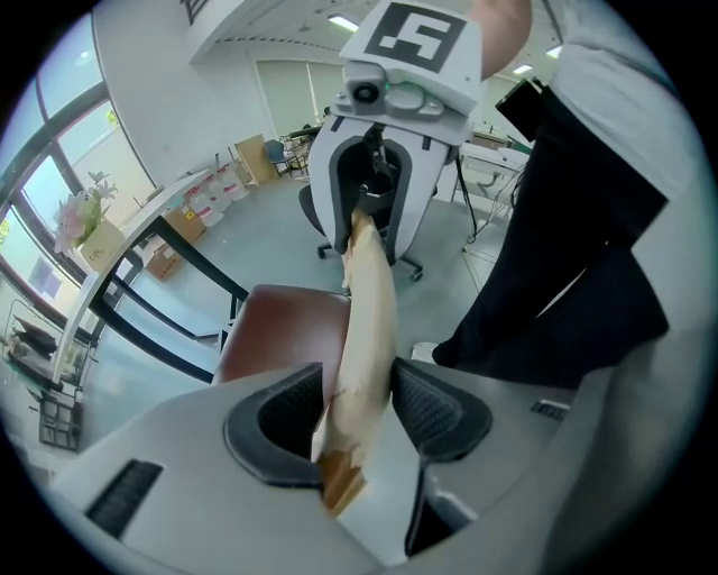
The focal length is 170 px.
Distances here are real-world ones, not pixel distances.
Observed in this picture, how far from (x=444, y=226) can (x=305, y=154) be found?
3298 millimetres

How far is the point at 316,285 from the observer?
1.015m

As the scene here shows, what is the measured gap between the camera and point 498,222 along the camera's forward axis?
1134 millimetres

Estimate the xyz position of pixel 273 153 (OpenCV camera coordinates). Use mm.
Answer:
(-1558, -2461, 2566)

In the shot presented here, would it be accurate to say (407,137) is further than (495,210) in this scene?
No

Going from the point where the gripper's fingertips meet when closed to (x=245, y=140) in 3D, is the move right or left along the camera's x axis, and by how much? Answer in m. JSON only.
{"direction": "left", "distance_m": 1.854}

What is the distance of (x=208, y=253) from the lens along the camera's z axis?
143.1cm

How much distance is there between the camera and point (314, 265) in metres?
1.110

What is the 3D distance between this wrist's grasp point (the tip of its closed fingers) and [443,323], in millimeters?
804

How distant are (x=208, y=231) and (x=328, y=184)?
8.208 feet

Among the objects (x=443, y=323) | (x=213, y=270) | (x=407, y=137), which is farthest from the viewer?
(x=443, y=323)

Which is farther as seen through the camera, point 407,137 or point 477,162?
point 477,162

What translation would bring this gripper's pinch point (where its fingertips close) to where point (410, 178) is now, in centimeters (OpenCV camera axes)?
(3.1, -12.8, -0.4)

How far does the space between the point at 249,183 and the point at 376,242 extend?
11.430 feet

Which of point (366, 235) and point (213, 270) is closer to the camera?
point (366, 235)

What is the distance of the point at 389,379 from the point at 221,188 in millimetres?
2920

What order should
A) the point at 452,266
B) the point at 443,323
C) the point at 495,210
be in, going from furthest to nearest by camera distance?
the point at 495,210 > the point at 452,266 > the point at 443,323

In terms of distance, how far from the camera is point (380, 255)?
0.118 m

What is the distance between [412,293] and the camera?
88.8 cm

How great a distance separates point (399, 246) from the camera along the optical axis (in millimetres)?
122

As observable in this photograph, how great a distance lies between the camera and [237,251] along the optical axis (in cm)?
136.0

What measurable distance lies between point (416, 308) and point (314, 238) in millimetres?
911

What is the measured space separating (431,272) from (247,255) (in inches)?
56.09

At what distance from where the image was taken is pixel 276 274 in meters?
1.119

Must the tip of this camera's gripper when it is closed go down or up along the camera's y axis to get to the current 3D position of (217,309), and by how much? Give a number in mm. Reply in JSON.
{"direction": "down", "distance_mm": 142}

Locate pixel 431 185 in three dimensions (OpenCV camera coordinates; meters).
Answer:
(0.054, -0.069, 0.105)

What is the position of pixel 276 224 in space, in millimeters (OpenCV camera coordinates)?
(-760, -566, 1504)
